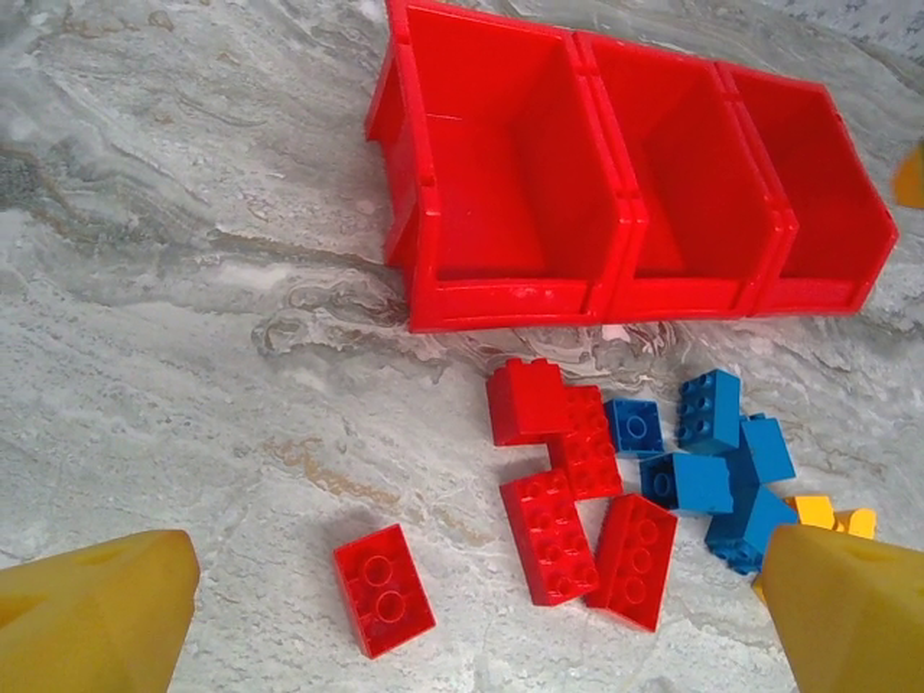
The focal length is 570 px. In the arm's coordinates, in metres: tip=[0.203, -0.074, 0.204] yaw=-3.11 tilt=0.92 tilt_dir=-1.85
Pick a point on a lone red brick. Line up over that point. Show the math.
Lone red brick: pixel (383, 589)
Going straight down, the gripper lands at: (323, 583)
Offset right in the image: about 0.024 m
Offset up in the image: about -0.002 m
Image right, in the arm's axes = (cos(yaw), sin(yaw)) = (cos(-3.11), sin(-3.11)) = (-1.000, -0.032)
Image up, in the arm's axes = (-sin(yaw), cos(yaw)) = (0.032, -1.000)
Move = offset right * image right + offset up * image up = 0.024 * (-1.000, -0.032) + (-0.002) * (0.032, -1.000) = (-0.024, 0.001) m
Goal = tip + move = (0.203, -0.074) + (-0.024, 0.001) = (0.179, -0.073) m
Distance to move = sqrt((-0.024)^2 + 0.001^2) = 0.024 m
Lined up to begin with (within 0.02 m)? 0.024 >= 0.02, so no
